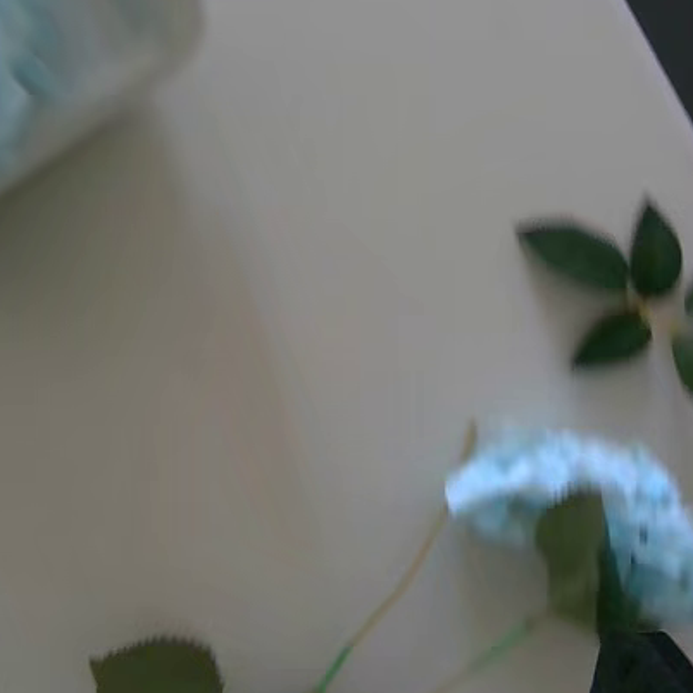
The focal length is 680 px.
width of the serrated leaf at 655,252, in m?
0.030 meters
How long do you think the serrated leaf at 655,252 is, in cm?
5.1 centimeters
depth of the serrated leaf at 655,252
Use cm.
39.8 centimeters
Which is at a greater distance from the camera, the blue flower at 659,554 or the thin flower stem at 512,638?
the thin flower stem
